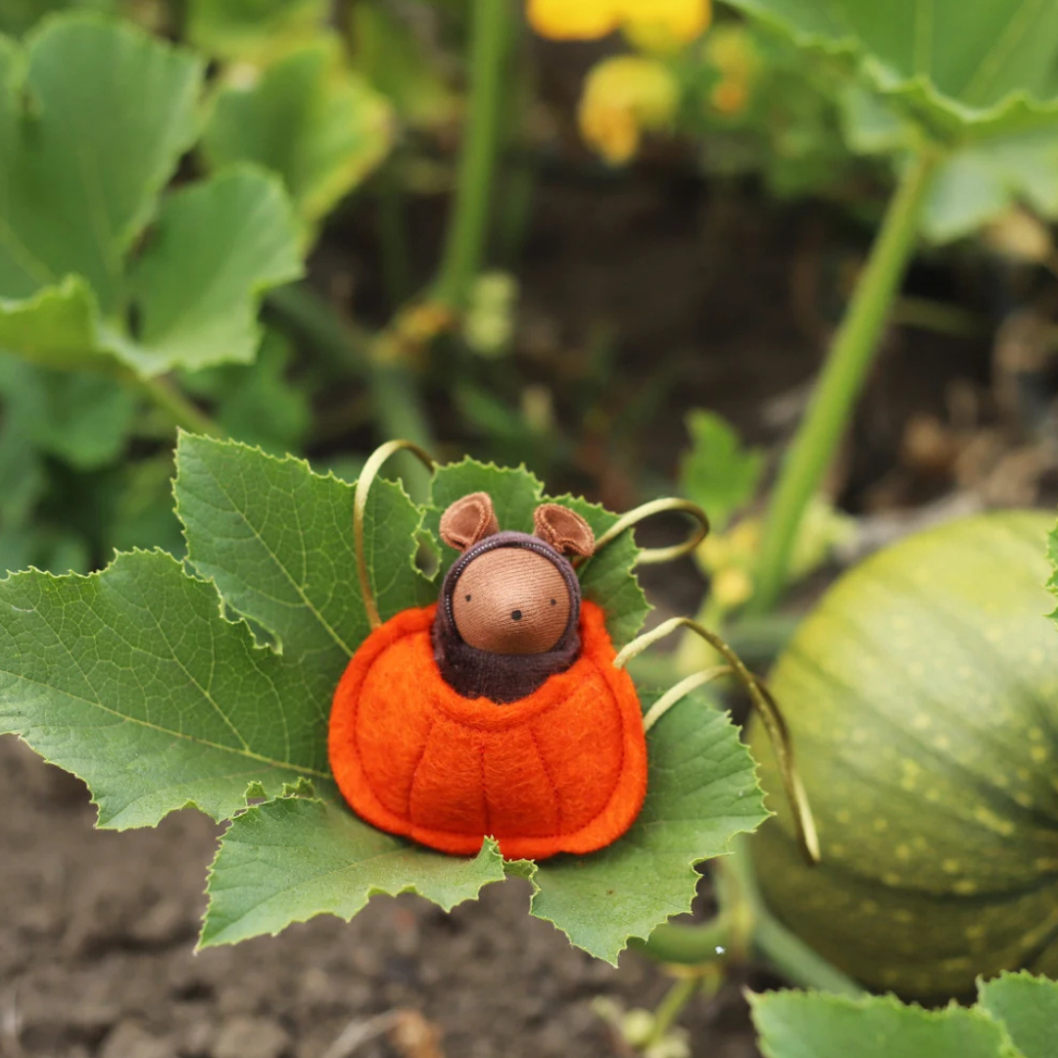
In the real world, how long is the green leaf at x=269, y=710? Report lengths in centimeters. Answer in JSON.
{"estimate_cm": 18.4}
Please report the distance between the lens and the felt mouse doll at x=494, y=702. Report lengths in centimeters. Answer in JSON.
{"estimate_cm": 42.8}
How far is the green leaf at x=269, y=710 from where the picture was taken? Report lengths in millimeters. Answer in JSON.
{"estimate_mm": 450}
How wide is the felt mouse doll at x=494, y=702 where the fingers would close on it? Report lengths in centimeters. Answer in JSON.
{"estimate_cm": 7.1}
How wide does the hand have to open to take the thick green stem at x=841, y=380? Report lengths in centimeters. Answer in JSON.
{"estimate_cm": 1.4}
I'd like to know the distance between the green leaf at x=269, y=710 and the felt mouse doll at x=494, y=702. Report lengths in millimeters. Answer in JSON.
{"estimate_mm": 60}
